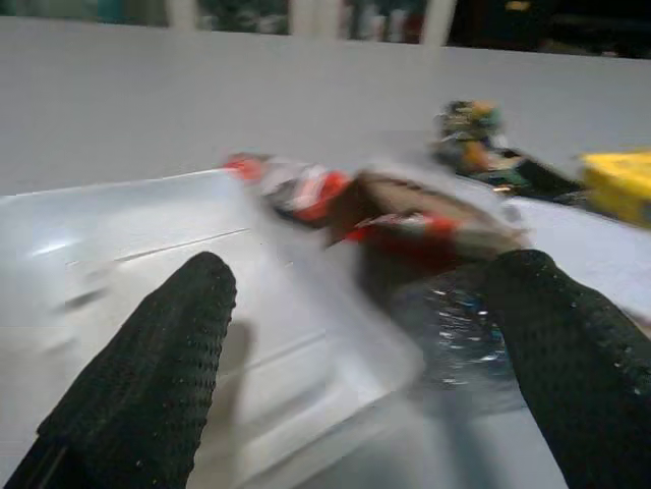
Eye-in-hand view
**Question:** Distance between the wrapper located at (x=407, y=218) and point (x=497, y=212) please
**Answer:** 4.1 centimetres

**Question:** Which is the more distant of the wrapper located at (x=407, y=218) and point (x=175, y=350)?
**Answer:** The wrapper located at (x=407, y=218)

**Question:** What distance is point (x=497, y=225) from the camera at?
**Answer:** 15.5 centimetres

